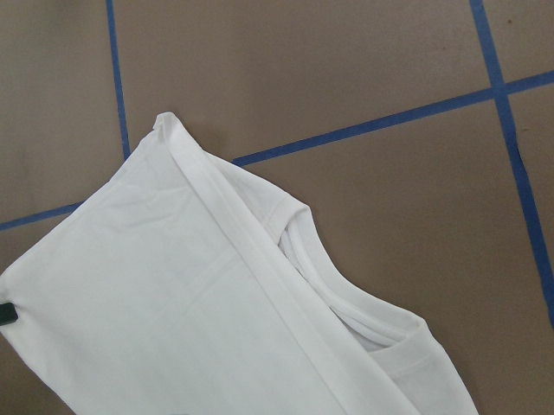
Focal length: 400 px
Between pixel (276, 210) and pixel (518, 314), which is nearer the lens?
Answer: pixel (518, 314)
Between pixel (326, 160) and pixel (35, 288), which is nearer the lens?
Answer: pixel (326, 160)
Tell me how far it is between pixel (145, 179) and pixel (170, 202). Use centimeters. Digits only.
Answer: 4
Tell me the distance from the camera to pixel (145, 179). Use centimeters. Digits only.
Answer: 45
How much distance separates the camera from pixel (170, 202)? Use centimeters. Digits only.
Answer: 44
